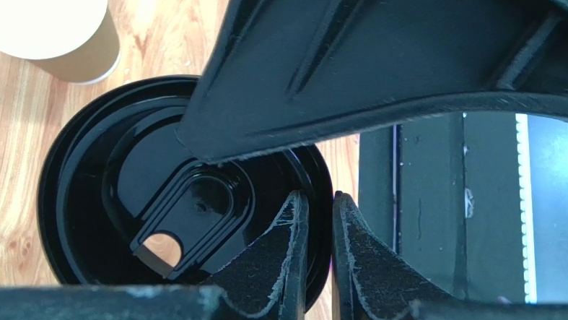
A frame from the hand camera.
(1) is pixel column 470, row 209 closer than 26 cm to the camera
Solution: No.
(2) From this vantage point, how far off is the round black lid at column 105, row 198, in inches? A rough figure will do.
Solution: 7 in.
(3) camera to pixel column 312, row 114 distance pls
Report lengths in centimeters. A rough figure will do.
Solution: 11 cm.
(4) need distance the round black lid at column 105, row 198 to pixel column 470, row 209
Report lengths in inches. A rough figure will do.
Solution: 14 in.
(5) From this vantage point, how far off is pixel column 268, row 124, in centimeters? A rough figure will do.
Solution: 12 cm.
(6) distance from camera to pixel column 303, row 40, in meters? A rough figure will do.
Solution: 0.11 m.
